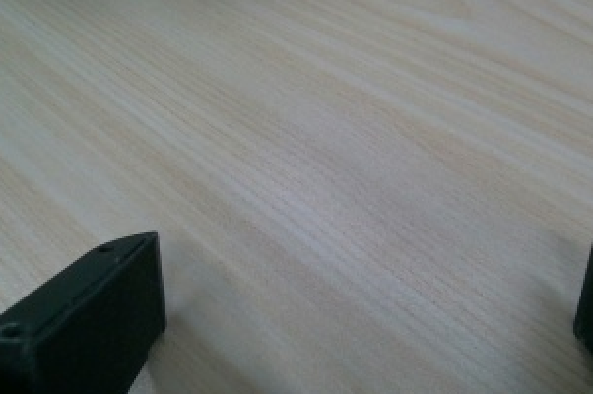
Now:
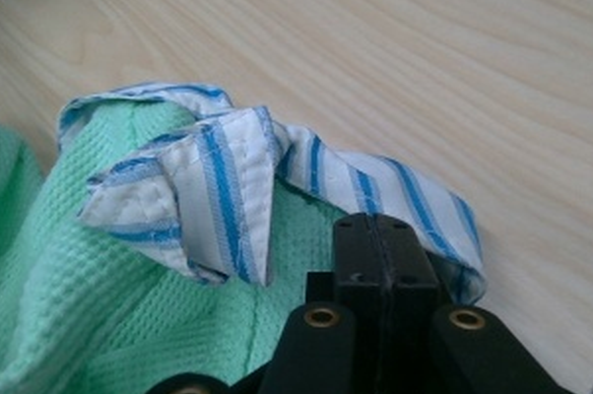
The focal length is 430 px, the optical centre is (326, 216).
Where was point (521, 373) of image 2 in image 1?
on the gripper
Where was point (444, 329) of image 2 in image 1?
on the gripper
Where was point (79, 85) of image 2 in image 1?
out of view
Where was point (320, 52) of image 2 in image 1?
out of view
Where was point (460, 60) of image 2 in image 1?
out of view
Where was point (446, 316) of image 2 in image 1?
on the gripper
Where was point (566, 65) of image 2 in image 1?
out of view
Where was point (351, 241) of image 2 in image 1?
on the gripper
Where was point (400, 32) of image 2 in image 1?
out of view
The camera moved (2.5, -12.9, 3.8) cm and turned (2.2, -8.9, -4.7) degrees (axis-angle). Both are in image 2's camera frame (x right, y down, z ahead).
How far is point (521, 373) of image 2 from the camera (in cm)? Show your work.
In image 1: it moves with the camera, so can't triangulate
Depth by eye ≈ 5.7 cm
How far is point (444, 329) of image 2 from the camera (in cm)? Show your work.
In image 1: it moves with the camera, so can't triangulate
Depth by eye ≈ 6.7 cm
